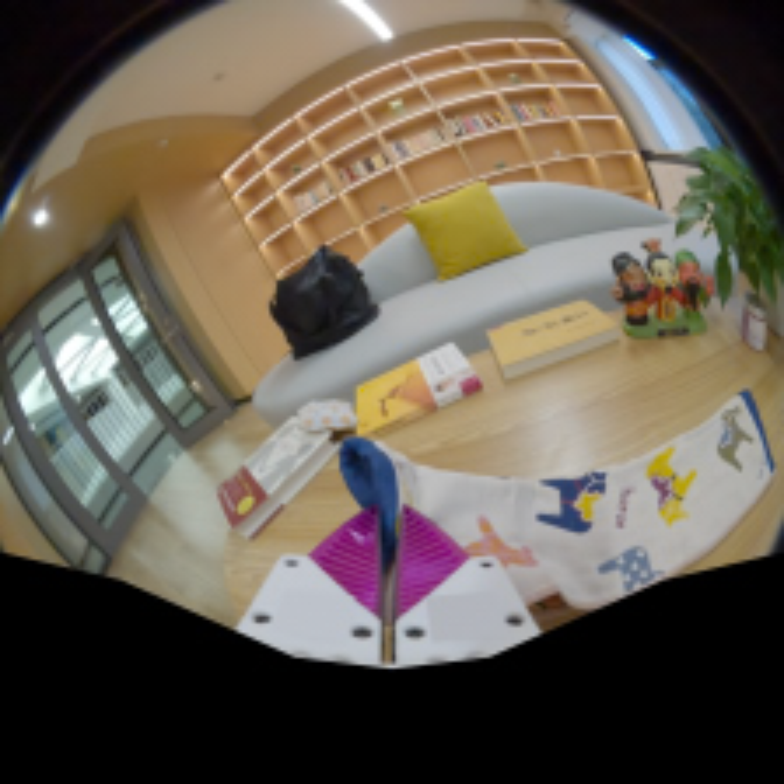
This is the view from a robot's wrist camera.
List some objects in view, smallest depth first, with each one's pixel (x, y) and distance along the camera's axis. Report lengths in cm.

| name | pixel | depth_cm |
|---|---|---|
| colorful figurine | [631, 285] | 31.7 |
| yellow book | [565, 330] | 41.4 |
| yellow book | [442, 376] | 48.2 |
| black leather bag | [320, 306] | 103.0 |
| light gray sofa | [572, 236] | 106.6 |
| yellow pillow | [467, 229] | 111.3 |

